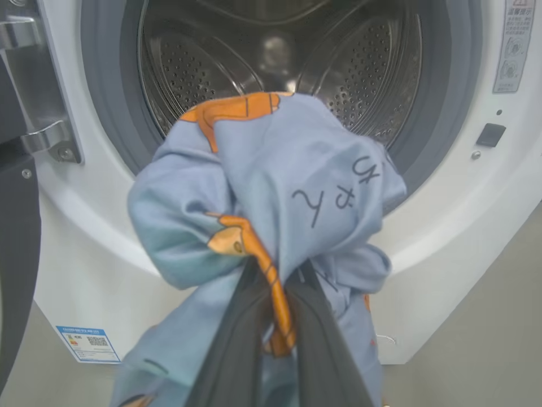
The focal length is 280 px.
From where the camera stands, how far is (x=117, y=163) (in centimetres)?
26.3

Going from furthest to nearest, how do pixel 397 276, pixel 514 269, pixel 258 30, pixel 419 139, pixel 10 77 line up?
pixel 514 269 → pixel 258 30 → pixel 397 276 → pixel 419 139 → pixel 10 77

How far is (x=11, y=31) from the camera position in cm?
17.4

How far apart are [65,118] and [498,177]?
1.349 ft

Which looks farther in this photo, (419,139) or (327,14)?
(327,14)

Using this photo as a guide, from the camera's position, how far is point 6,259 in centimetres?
20.1

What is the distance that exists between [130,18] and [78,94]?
74 millimetres

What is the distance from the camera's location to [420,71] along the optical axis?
25.3 centimetres

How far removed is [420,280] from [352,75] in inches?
14.89

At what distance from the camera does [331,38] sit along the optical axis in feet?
1.517

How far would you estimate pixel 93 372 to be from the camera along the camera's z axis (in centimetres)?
46.5

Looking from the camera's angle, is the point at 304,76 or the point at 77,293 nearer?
the point at 77,293

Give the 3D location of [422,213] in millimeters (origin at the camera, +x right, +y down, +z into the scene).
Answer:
(173, 11, 308)

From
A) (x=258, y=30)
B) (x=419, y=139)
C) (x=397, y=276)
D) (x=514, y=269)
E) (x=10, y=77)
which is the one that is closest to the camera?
(x=10, y=77)

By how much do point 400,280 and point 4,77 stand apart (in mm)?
422

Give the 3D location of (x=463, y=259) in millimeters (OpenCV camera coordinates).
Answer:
(239, 70, 331)

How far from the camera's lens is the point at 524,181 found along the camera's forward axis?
0.865ft

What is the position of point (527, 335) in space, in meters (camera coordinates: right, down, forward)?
(0.591, 0.307, 0.592)

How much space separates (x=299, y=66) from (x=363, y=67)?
12.1 cm

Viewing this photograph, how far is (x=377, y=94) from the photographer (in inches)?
20.41

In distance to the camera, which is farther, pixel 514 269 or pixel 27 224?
pixel 514 269

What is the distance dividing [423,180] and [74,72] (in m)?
0.330

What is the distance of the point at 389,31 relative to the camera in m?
0.459
